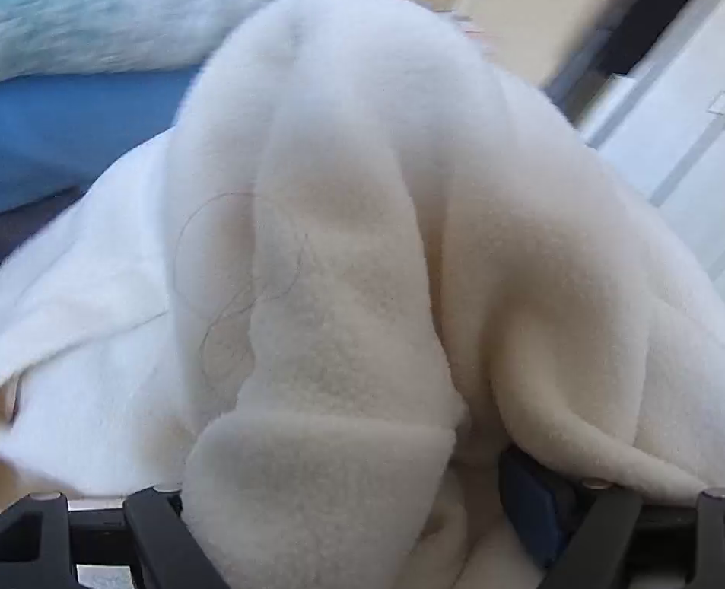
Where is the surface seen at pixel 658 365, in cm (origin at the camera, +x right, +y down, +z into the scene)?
(5.7, 1.3, 9.9)

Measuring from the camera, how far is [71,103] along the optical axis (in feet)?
1.272

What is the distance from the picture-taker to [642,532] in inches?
3.09

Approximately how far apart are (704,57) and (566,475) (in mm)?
1885

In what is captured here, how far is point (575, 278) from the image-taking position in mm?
98

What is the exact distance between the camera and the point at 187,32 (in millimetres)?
397

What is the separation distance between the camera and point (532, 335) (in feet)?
0.331

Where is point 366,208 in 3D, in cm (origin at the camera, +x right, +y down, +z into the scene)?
(0.1, -1.5, 10.0)

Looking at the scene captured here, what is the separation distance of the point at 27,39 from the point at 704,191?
189.2cm

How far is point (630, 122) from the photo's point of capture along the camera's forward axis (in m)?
1.617

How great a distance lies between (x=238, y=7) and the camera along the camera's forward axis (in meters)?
0.428

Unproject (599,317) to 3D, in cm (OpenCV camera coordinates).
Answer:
(4.3, 0.4, 9.7)

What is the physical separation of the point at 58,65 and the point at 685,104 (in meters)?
1.778

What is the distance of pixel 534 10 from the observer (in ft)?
5.492

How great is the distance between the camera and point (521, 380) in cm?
10.0
